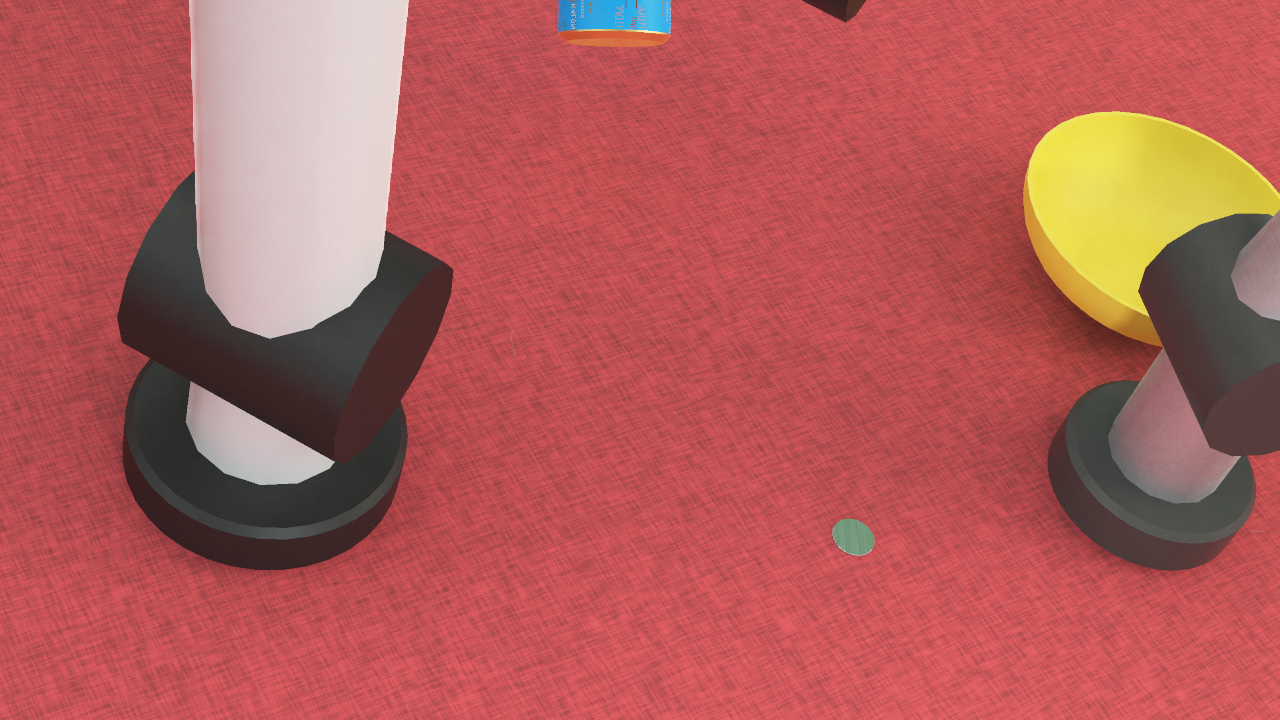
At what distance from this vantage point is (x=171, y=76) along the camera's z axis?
4.021 ft

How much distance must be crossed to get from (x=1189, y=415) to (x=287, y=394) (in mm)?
485

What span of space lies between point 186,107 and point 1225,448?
620 millimetres

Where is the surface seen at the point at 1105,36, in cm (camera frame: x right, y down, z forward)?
(33.3, -23.1, 147.4)

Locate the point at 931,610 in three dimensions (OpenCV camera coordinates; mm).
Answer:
(156, 134, 1107)

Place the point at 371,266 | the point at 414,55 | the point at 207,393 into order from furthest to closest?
the point at 414,55
the point at 207,393
the point at 371,266

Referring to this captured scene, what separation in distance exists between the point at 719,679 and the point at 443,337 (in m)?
0.251

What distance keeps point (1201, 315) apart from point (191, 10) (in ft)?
1.808

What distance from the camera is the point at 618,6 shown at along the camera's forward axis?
1.178 m

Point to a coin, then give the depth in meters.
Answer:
(853, 537), 1.124 meters

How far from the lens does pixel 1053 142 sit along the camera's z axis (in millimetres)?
1306

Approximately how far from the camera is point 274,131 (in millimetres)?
795

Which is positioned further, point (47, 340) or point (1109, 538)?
point (1109, 538)

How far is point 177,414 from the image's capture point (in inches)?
40.46

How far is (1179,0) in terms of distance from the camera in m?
1.524

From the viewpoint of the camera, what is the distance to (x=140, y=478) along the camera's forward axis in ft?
3.312

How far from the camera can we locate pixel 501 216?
3.994 feet

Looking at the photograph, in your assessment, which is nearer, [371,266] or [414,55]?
[371,266]
